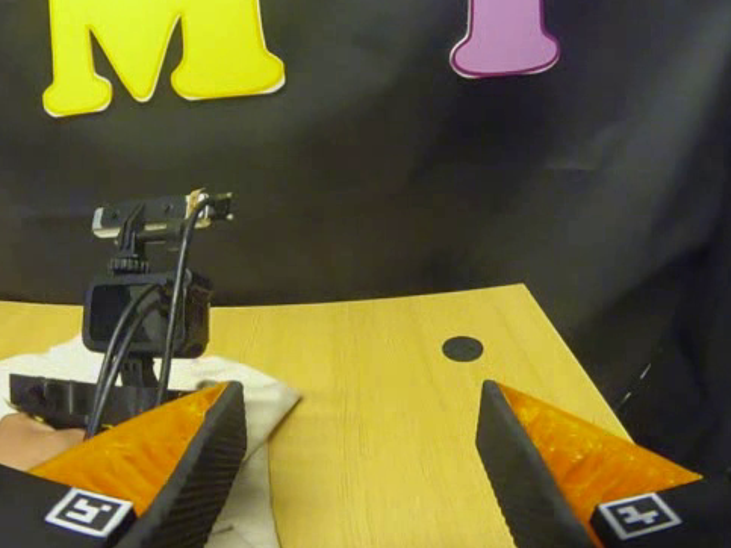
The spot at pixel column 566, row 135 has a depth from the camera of 65 cm.
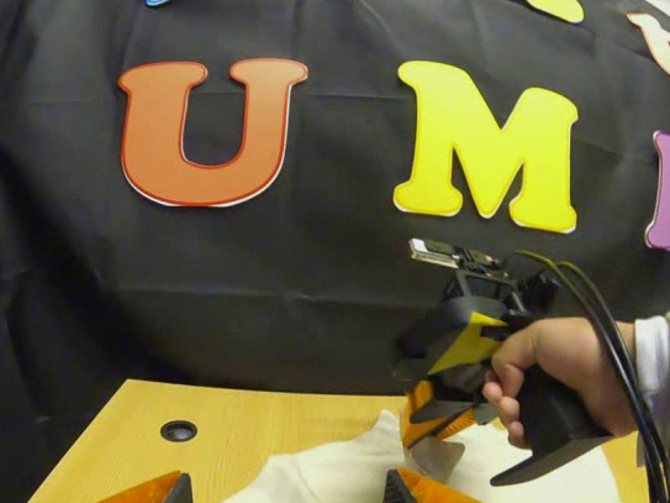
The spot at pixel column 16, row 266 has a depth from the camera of 54 cm.
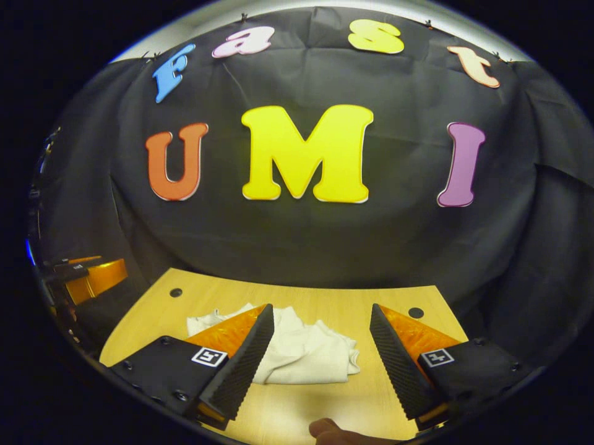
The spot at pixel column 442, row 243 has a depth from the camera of 49 cm.
